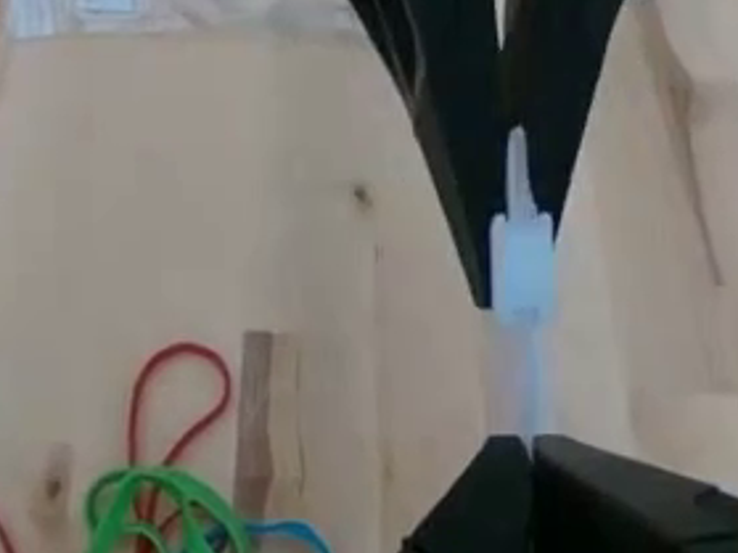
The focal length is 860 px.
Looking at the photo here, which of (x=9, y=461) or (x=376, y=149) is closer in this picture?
(x=9, y=461)

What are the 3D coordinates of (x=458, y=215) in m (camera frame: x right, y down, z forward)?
(0.014, -0.009, 0.131)

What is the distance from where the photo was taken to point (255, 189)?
313 mm

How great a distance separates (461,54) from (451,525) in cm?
7.7

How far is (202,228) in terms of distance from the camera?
0.30m

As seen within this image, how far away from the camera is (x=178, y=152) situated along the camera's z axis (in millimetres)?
316

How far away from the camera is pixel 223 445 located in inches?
10.35

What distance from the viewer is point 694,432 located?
0.29 meters

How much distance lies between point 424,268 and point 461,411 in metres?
0.06

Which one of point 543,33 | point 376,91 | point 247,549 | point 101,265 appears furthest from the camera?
point 376,91

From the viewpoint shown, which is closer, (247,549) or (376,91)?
(247,549)

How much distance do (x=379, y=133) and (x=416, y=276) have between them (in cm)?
6.4

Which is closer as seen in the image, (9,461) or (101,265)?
(9,461)

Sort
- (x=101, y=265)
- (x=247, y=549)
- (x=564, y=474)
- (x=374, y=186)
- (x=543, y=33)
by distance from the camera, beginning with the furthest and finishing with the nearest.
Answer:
(x=374, y=186), (x=101, y=265), (x=247, y=549), (x=543, y=33), (x=564, y=474)

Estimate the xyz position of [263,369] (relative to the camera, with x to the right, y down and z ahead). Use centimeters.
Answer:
(-3.3, 3.0, 27.8)

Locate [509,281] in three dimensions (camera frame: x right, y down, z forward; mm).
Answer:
(21, 1, 125)

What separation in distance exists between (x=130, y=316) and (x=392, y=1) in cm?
16.6

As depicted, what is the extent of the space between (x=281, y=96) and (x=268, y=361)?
0.368ft

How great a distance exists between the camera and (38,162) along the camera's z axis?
0.31 m

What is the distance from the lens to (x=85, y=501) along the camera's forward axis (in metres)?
0.25

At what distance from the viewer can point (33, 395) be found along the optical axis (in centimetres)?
26.3

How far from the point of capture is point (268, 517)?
0.25 meters
